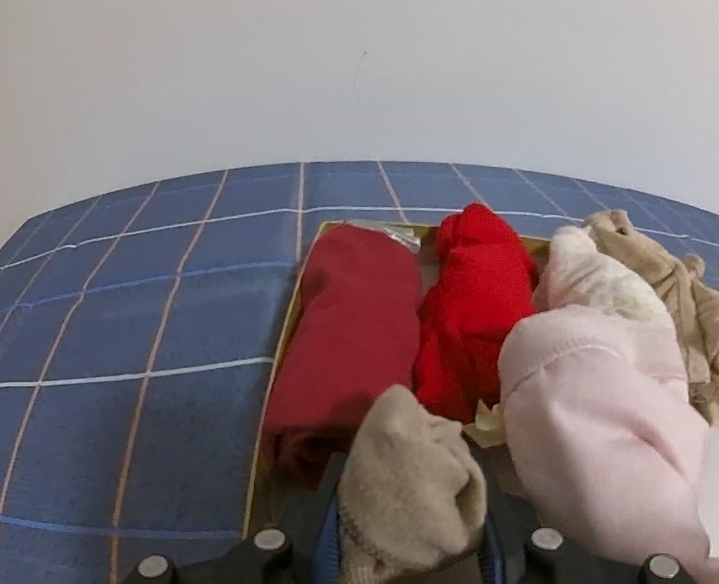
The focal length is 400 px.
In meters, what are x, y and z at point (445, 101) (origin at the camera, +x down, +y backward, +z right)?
(-0.236, -0.442, 0.096)

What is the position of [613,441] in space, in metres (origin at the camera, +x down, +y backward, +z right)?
(0.037, -0.084, 0.067)

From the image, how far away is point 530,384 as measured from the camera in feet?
0.353

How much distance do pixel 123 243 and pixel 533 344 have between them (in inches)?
13.78

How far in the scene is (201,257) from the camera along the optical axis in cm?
29.6

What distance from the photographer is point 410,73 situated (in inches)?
16.49

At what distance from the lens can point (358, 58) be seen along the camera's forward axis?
1.323ft

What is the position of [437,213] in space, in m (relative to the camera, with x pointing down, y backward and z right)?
(-0.075, -0.365, 0.070)

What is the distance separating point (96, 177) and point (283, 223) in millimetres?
313

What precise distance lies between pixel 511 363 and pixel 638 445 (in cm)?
4.8

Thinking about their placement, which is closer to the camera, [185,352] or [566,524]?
[566,524]

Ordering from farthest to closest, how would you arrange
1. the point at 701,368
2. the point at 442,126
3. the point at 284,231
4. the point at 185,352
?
the point at 442,126
the point at 284,231
the point at 185,352
the point at 701,368

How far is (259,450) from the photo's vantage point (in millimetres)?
134

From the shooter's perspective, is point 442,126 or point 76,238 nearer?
point 76,238

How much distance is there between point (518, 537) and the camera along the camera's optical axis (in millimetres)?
67

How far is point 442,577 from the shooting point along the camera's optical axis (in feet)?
0.381

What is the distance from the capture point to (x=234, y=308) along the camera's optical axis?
0.245 meters

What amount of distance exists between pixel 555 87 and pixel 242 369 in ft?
1.623

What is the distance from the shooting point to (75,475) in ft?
0.475

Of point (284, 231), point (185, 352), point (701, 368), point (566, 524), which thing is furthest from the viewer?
point (284, 231)

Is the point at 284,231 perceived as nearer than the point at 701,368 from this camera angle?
No

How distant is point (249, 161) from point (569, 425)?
1.519ft

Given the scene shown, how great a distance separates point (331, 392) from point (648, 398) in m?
0.104
